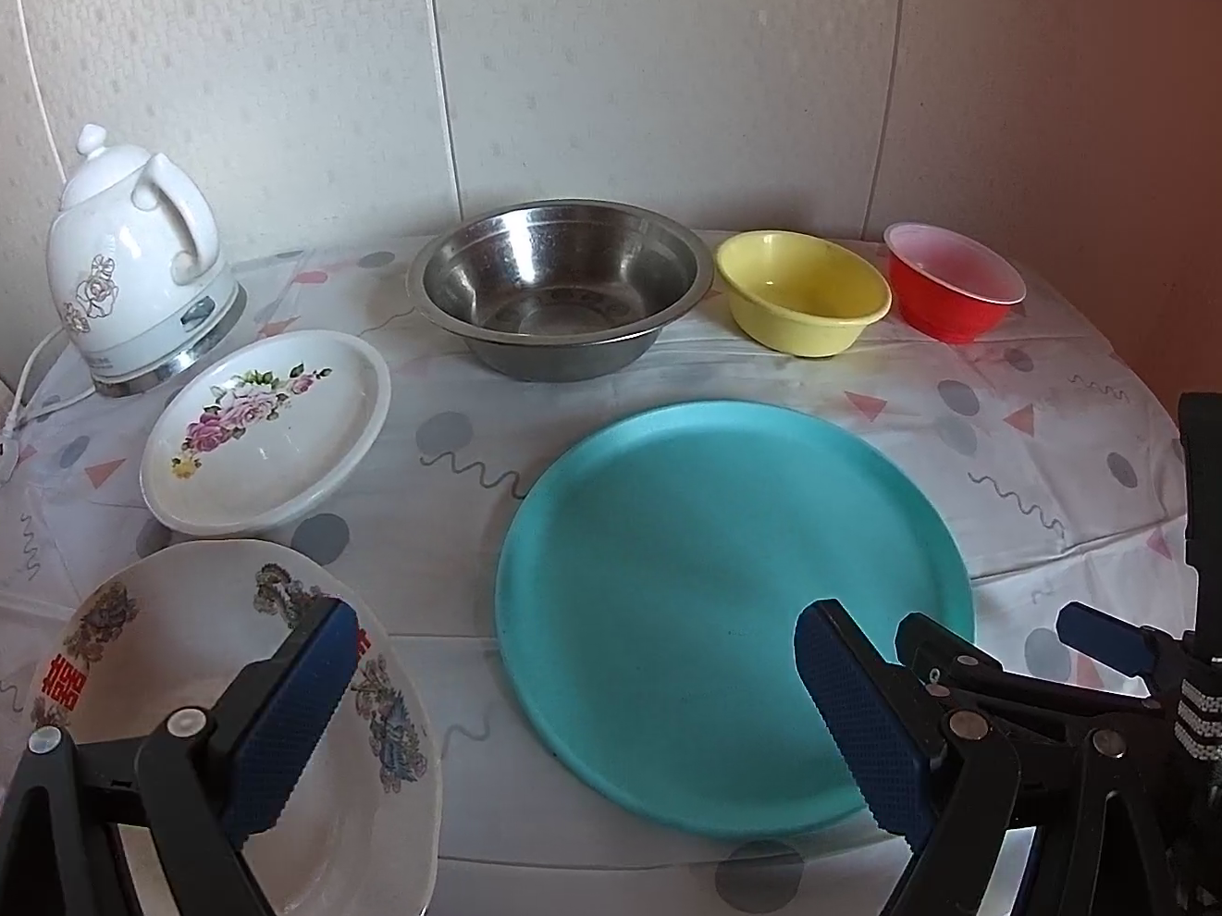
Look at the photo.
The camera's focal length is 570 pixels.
[request] Suppose the picture is shown in a mirror. Does the yellow bowl at pixel (803, 293) then appear on the right?
1) no
2) yes
[reply] 1)
[request] For someone behind the camera facing the same way, is the white floral plate at pixel (346, 865) on their right-hand side?
1) yes
2) no
[reply] 2)
